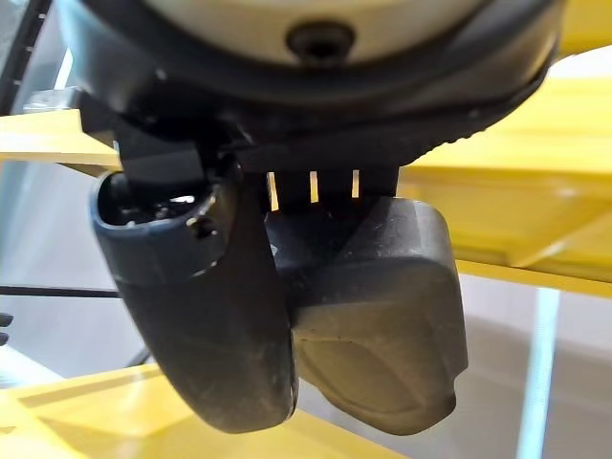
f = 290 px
Prompt: depth of the point at (224,214)
[a] 115 millimeters [b] 219 millimeters [c] 32 millimeters [d] 61 millimeters
Response: d

Prompt: I want to know how far the point at (528,202) is from the camera.
[a] 95 millimeters [b] 142 millimeters
Response: b

Prompt: I'd like the distance from the camera to the point at (404,425).
[a] 191 millimeters [b] 62 millimeters [c] 109 millimeters
Response: c

Prompt: Range to the point at (352,353)?
[a] 99 millimeters [b] 310 millimeters [c] 145 millimeters [d] 212 millimeters
Response: a

Prompt: Tell me if the point at (150,345) is farther away than the point at (570,229).
[a] Yes [b] No
Response: b

Prompt: Does the point at (117,183) lie beyond 82 millimeters of the camera?
[a] Yes [b] No
Response: b

